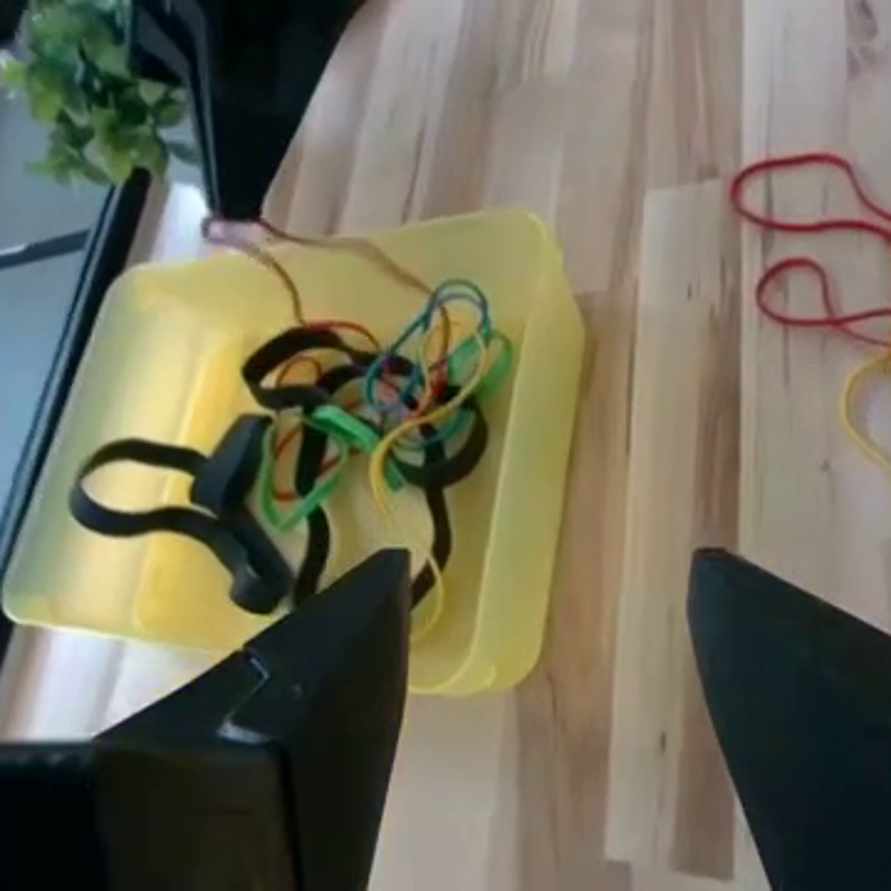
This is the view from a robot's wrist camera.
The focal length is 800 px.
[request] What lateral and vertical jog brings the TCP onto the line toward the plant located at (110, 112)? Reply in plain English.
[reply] 21.9 centimetres to the left and 8.1 centimetres up to line up with the plant located at (110, 112).
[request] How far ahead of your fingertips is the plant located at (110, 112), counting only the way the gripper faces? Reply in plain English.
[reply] Approx. 36.9 centimetres.
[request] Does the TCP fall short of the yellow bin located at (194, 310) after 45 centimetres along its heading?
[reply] nope
